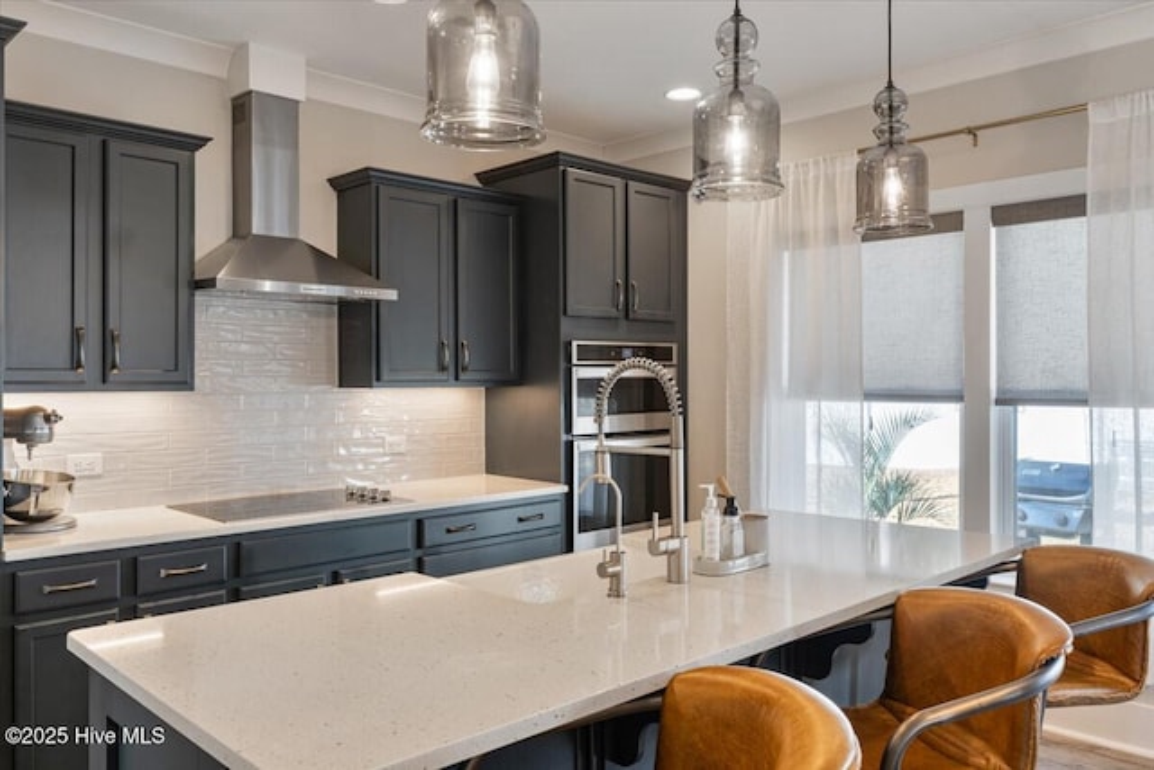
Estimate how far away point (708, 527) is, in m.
2.350
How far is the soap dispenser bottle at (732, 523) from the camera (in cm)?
236.9
